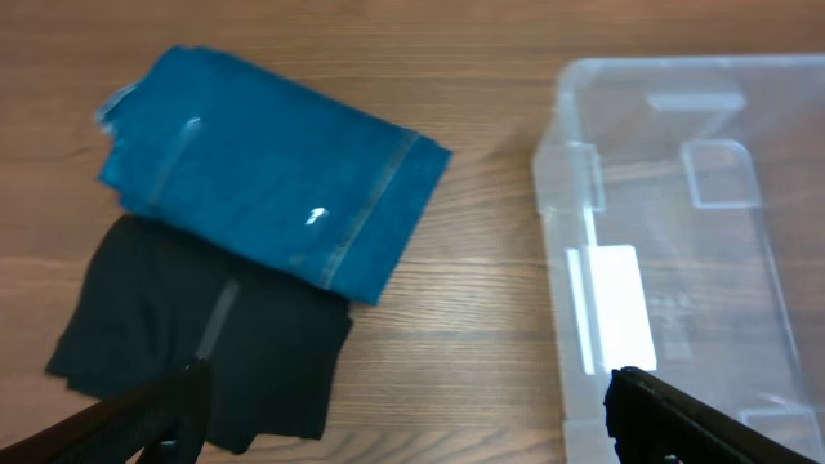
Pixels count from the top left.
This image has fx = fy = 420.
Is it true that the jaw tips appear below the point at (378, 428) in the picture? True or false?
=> False.
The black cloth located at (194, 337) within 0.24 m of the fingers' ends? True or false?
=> false
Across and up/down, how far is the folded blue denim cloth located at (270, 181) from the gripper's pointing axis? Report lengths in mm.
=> Move the gripper 133 mm to the left and 55 mm down.
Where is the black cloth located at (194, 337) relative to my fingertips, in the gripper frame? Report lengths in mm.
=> The TCP reaches the black cloth located at (194, 337) after a tool-frame translation of 193 mm to the left, 171 mm down and 216 mm forward.
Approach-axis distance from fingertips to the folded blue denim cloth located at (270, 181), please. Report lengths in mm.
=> Around 296 mm forward.
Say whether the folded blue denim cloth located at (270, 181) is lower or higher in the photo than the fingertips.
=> In the photo, the folded blue denim cloth located at (270, 181) appears higher than the fingertips.
